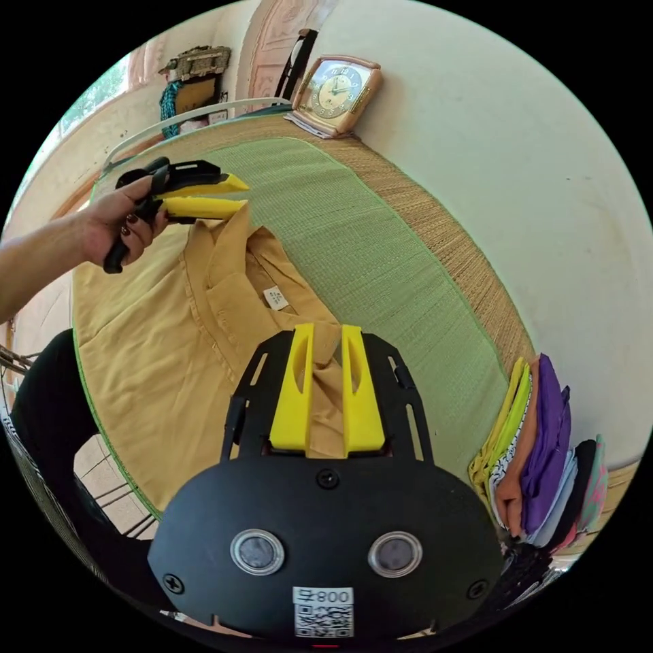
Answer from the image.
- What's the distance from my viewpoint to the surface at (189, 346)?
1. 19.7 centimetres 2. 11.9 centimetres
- 1
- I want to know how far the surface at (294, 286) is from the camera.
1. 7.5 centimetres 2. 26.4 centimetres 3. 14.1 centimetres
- 2
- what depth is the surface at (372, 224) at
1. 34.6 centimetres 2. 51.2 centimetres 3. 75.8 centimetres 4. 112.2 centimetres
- 1
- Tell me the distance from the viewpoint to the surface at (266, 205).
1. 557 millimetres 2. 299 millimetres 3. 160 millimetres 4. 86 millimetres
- 2
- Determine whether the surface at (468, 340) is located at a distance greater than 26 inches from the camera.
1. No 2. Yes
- 1
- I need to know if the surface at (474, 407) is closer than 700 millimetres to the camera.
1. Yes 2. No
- 1
